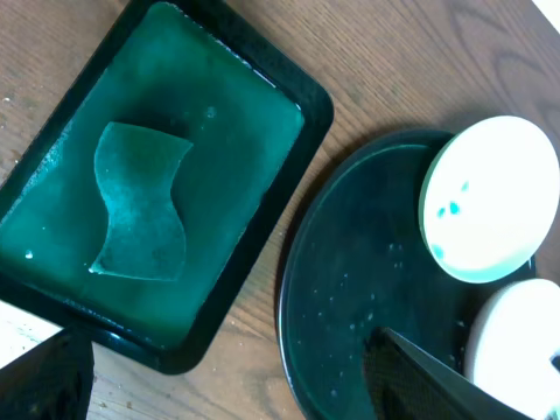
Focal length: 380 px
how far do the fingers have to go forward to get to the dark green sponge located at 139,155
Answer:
8.2 inches
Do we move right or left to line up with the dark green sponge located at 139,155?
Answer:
Left
